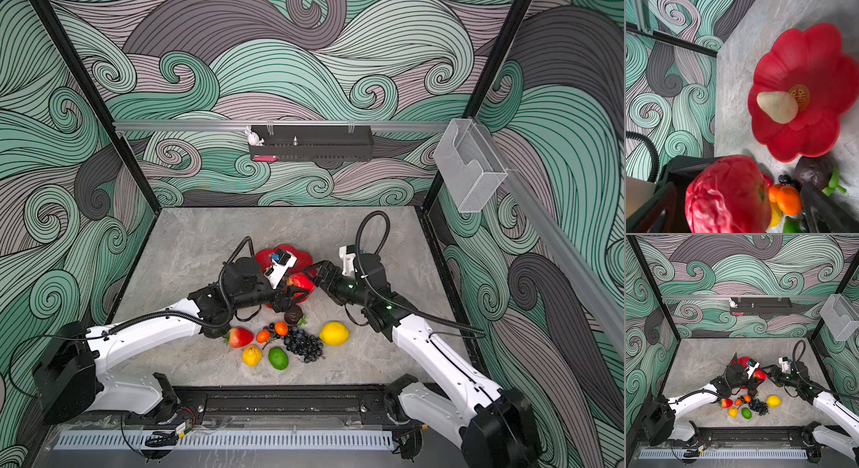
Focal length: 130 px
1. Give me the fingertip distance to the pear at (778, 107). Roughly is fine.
It's 207 millimetres.
